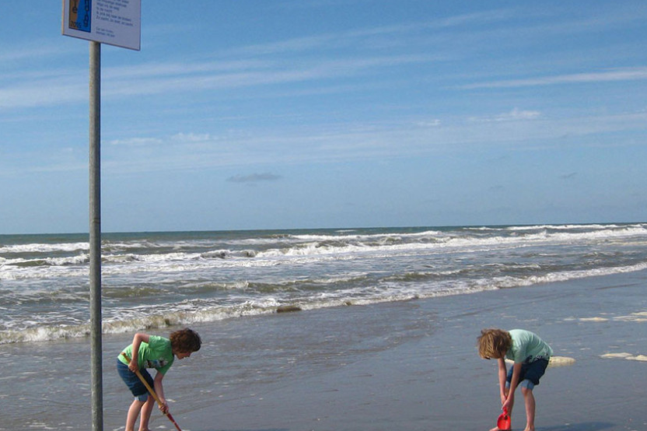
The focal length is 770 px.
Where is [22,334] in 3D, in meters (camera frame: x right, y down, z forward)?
(-4.62, 1.83, 11.44)

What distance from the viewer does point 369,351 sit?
1027 centimetres

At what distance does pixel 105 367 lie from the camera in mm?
9347

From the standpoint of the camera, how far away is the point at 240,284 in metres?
19.6

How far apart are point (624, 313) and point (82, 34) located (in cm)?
1202

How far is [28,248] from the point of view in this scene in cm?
4839

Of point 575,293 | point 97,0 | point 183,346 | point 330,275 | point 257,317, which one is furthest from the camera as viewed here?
point 330,275

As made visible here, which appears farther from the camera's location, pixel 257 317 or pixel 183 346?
pixel 257 317

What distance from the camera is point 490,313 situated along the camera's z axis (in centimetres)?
1424

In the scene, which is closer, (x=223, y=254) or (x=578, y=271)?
(x=578, y=271)

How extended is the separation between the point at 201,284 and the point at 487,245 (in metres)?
28.8

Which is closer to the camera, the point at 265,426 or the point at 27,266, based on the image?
the point at 265,426

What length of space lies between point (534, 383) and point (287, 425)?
2.02 m

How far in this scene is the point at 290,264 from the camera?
29.2m

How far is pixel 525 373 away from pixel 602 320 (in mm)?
6965

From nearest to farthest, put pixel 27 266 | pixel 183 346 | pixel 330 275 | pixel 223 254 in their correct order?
pixel 183 346 → pixel 330 275 → pixel 27 266 → pixel 223 254

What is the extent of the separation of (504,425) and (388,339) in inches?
209

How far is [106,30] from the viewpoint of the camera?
2938 millimetres

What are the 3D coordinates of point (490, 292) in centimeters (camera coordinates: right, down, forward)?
(394, 183, 1851)

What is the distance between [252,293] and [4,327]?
6.63m

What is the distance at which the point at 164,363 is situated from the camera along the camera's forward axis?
6.18 metres

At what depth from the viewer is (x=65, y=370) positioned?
8.98 m

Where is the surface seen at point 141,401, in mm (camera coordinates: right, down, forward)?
(-1514, 1542, 6247)
